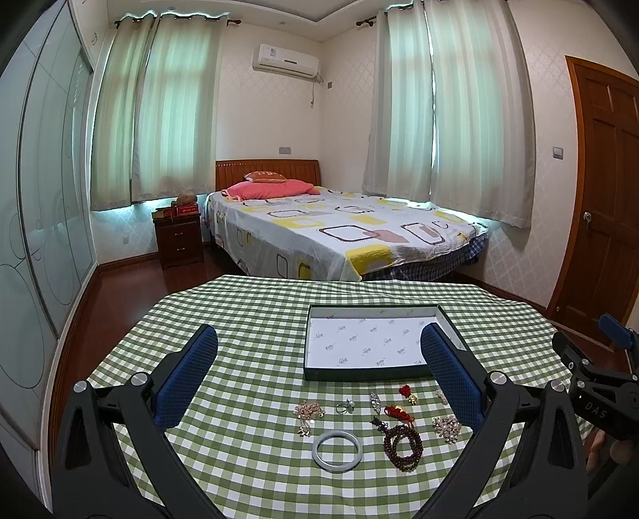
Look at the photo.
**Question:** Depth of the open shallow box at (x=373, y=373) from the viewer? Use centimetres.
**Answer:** Around 38.5 centimetres

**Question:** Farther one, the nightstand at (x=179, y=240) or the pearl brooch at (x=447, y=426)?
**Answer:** The nightstand

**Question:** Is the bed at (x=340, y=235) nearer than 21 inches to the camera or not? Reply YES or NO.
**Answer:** NO

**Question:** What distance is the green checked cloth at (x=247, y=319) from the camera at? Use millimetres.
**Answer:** Around 565 millimetres

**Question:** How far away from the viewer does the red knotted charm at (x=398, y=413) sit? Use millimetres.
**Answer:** Around 314 millimetres

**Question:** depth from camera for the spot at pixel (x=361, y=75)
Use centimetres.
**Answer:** Around 221.2 centimetres

